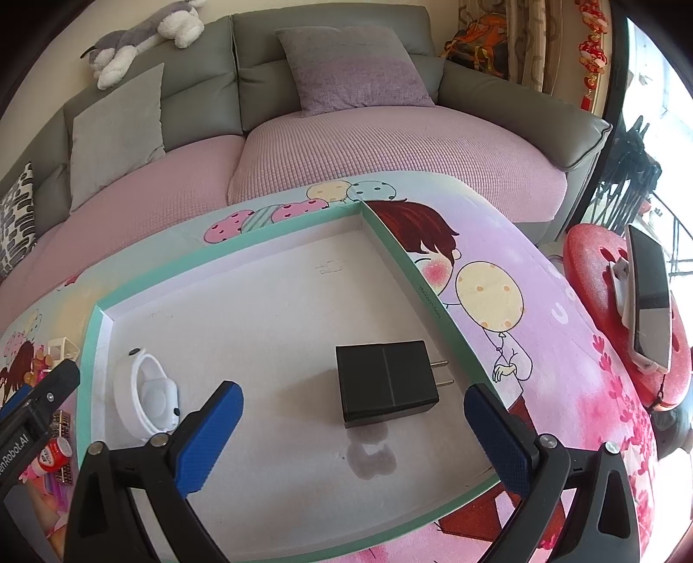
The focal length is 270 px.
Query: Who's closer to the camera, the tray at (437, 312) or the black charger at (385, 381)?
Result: The black charger.
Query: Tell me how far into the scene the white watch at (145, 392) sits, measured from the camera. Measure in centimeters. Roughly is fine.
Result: Roughly 14 cm.
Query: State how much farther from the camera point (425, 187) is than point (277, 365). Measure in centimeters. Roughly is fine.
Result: Roughly 13 cm.
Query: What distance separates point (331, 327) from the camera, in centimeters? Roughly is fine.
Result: Roughly 19 cm.
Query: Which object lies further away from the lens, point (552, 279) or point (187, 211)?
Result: Point (187, 211).
